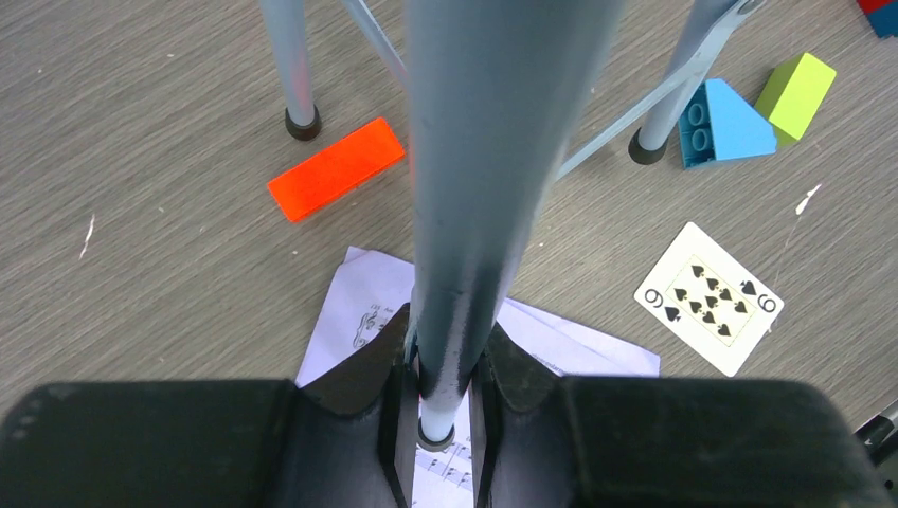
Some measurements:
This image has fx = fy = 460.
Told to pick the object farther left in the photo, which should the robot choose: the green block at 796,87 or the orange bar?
The orange bar
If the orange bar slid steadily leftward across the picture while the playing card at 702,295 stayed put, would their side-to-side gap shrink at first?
No
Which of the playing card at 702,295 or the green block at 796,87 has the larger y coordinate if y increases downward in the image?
The playing card
